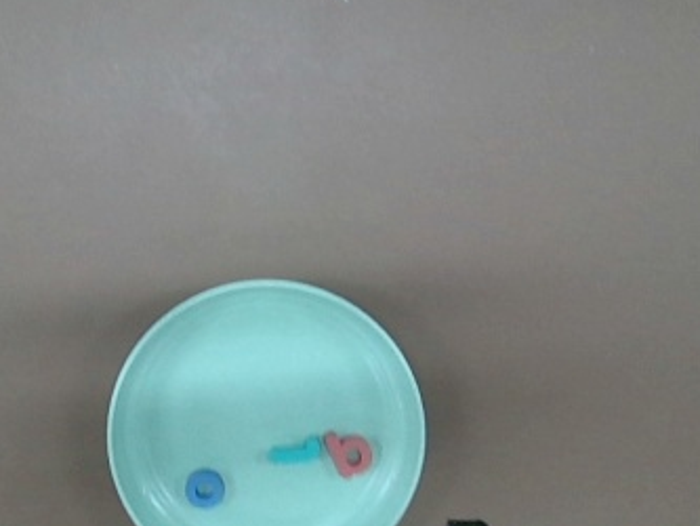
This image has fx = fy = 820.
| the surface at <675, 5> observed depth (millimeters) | 539 |
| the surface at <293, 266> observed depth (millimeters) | 525 |
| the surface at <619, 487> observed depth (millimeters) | 572 |
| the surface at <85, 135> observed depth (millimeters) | 496 |
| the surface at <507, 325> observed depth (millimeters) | 549 |
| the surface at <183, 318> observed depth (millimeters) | 501 |
